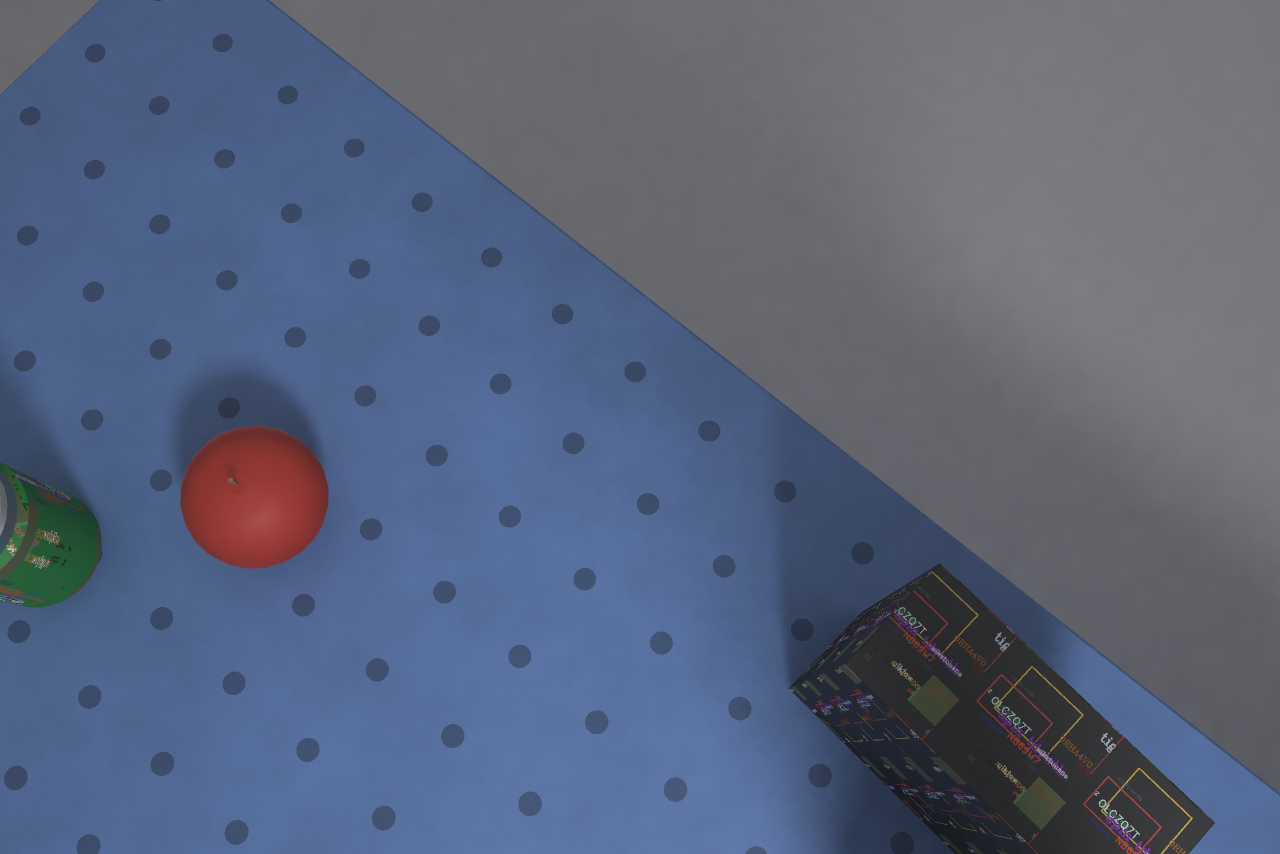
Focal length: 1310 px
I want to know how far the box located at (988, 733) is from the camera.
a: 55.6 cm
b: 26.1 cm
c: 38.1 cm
a
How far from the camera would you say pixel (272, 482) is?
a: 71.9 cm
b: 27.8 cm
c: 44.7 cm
a
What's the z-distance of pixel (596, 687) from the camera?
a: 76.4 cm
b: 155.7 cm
a
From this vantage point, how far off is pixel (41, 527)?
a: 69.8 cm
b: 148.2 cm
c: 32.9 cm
a
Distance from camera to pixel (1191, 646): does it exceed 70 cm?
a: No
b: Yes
b
